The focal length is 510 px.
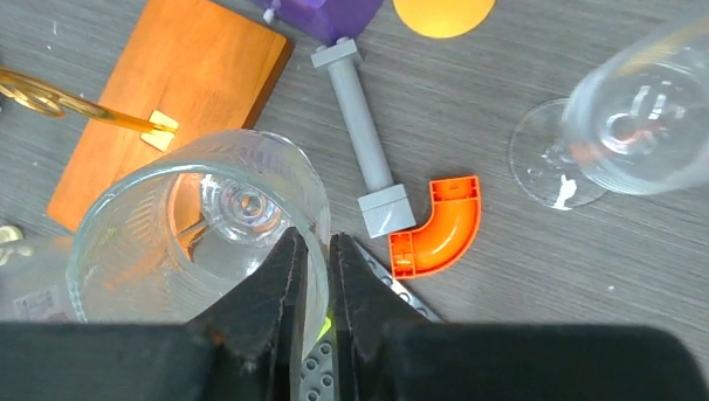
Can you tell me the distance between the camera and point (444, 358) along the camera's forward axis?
34mm

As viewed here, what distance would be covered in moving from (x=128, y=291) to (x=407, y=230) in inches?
9.31

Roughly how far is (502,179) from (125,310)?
0.904ft

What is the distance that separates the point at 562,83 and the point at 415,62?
0.10 meters

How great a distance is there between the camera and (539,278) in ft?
1.16

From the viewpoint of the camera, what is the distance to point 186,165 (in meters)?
0.13

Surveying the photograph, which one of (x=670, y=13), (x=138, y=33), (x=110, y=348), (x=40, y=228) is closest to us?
(x=110, y=348)

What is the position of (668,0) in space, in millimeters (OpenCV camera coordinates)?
(208, -133, 341)

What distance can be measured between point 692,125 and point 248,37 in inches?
11.45

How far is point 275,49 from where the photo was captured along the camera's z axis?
14.36 inches

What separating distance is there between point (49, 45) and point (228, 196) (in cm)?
36.0

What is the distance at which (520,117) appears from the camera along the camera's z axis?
35.6cm

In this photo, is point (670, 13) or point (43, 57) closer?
point (670, 13)

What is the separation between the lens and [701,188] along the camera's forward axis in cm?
33.7

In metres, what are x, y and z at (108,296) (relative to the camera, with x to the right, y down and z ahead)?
(-0.070, 0.027, 0.140)

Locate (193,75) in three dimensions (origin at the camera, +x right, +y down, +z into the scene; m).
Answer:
(-0.123, -0.095, 0.375)

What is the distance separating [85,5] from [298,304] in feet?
1.43

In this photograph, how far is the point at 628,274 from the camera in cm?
34.3

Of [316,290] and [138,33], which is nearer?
[316,290]

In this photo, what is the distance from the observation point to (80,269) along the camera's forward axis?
13.2cm

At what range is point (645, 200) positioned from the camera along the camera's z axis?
0.34 metres

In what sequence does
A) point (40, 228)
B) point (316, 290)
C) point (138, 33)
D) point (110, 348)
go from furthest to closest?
point (40, 228) > point (138, 33) > point (316, 290) > point (110, 348)

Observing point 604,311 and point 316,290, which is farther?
point 604,311
